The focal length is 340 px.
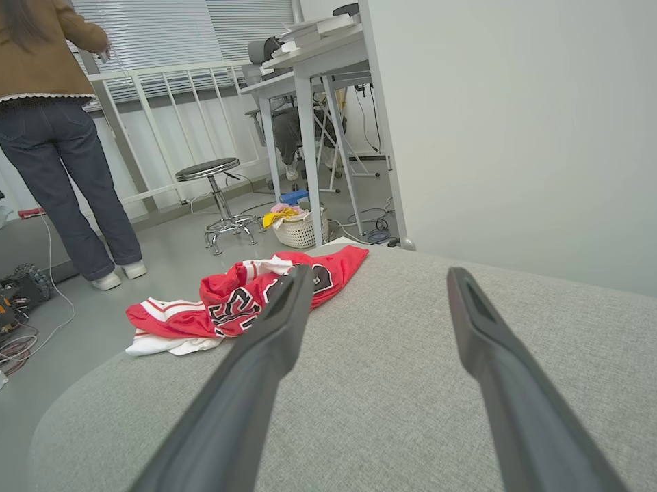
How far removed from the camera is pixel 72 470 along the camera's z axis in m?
0.322

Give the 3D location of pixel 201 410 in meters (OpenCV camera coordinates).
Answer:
(-0.024, 0.031, 0.066)

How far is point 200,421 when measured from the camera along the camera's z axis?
64mm

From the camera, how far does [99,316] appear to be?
5.257ft

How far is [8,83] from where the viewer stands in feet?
4.372

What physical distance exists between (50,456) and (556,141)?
0.753m

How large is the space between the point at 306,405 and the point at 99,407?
0.830 ft

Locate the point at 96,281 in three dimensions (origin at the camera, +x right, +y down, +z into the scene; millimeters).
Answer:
(-1155, 177, 1800)

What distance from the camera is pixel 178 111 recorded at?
2855 millimetres

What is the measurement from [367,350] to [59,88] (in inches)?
68.51

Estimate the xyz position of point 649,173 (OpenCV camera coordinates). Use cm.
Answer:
(44.7, -10.2, 41.1)

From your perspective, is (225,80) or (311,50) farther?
(225,80)

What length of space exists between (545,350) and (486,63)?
1.555ft

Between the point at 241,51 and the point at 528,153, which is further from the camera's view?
the point at 241,51

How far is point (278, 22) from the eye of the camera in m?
3.176

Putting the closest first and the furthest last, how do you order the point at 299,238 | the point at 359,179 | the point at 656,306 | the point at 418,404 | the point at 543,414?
the point at 543,414
the point at 418,404
the point at 656,306
the point at 299,238
the point at 359,179

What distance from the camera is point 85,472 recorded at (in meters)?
0.315

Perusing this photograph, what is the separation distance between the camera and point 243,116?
317.4 cm

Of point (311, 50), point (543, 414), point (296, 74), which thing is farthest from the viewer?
point (296, 74)

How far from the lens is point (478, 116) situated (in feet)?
1.874

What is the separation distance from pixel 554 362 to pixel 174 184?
3.067 metres

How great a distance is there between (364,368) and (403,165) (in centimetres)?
56.5

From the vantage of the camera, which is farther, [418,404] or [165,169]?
[165,169]
